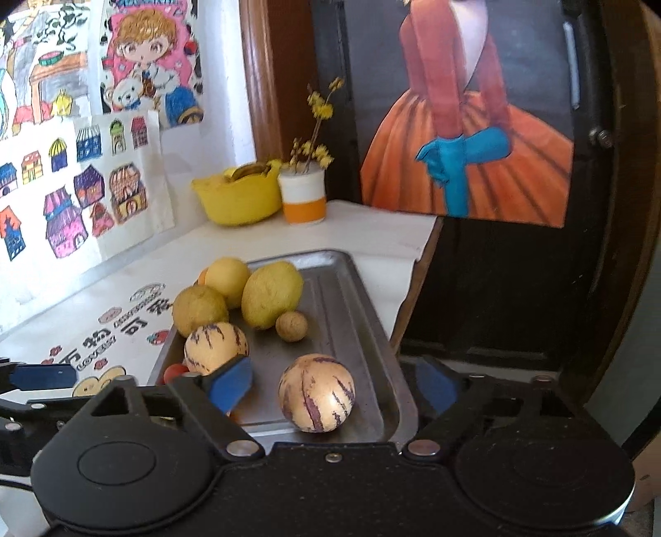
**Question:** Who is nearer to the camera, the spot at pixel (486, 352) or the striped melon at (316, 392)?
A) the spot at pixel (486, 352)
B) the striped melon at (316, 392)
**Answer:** B)

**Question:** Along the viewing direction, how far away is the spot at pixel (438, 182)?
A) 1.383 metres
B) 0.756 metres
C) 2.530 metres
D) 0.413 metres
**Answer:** B)

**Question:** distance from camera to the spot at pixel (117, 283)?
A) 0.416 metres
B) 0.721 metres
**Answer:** A)

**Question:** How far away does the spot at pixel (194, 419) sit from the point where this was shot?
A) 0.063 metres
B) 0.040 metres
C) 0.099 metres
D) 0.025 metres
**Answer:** A)

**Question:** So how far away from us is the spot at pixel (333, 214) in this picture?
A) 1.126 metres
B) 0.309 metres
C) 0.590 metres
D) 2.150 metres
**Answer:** C)

